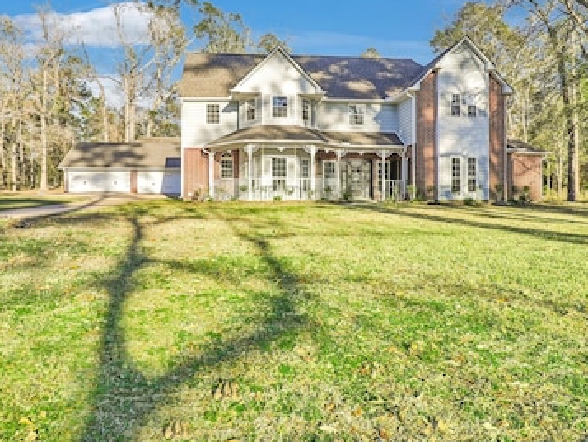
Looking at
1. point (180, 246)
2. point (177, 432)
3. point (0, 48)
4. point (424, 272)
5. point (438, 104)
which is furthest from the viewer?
point (0, 48)

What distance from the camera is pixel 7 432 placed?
353 centimetres

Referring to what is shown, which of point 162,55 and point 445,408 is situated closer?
point 445,408

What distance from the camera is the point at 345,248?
1030 centimetres

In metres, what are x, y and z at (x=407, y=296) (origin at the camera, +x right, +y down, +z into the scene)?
(1.48, 0.95, 6.66)

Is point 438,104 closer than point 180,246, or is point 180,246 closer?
point 180,246

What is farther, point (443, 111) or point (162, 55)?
point (162, 55)

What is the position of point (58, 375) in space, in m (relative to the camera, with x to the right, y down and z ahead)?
(-1.94, 1.25, 4.38)

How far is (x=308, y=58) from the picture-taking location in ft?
93.3

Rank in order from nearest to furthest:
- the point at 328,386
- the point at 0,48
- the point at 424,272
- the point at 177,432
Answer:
1. the point at 177,432
2. the point at 328,386
3. the point at 424,272
4. the point at 0,48

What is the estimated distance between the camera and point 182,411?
12.4 ft

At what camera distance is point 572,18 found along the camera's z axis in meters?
21.0

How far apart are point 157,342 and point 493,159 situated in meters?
22.8

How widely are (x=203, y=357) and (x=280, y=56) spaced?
21.3 meters

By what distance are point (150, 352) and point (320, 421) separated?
6.40ft

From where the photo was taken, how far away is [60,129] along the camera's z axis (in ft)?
143

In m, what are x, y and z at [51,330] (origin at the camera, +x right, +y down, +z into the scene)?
(-2.47, 1.10, 5.39)

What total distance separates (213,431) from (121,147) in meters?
39.0

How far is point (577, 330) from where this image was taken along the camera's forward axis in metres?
5.32

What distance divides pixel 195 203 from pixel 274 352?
1793cm

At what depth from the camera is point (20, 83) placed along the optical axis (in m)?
41.6

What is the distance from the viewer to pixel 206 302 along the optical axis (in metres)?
6.37

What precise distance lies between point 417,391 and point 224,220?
1160 cm
